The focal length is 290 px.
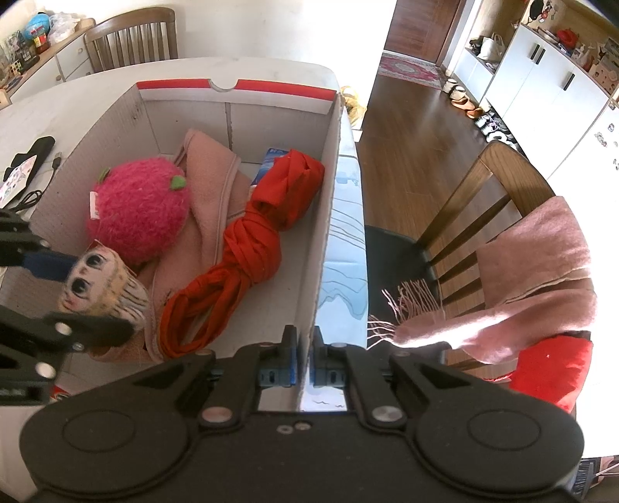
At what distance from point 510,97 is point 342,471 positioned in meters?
2.422

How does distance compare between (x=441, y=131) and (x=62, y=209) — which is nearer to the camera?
(x=62, y=209)

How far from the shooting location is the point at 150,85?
0.214 m

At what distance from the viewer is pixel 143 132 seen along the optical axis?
0.842 feet

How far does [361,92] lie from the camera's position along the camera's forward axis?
1.163 meters

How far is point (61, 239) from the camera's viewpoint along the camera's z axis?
6.76 inches

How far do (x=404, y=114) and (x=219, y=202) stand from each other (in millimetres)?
1909

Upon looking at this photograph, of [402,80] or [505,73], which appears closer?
[505,73]

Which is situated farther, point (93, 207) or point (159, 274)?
point (159, 274)

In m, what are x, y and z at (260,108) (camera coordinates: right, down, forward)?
(-0.042, -0.148, 0.241)

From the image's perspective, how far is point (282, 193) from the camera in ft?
0.663

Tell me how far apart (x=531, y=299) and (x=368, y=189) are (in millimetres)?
1083

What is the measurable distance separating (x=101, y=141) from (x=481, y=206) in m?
1.688

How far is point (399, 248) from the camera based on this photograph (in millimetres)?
697

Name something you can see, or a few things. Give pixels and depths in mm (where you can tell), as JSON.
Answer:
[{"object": "pink fringed scarf", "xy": [522, 278], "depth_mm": 357}, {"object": "white table", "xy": [77, 93]}, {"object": "box", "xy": [329, 201]}, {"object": "wooden chair", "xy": [499, 185]}]

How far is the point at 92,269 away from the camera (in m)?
0.129

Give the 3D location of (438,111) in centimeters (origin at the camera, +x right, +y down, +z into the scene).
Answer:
(101.9, -117.6, 180.3)

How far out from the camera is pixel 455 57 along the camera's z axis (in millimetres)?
1955
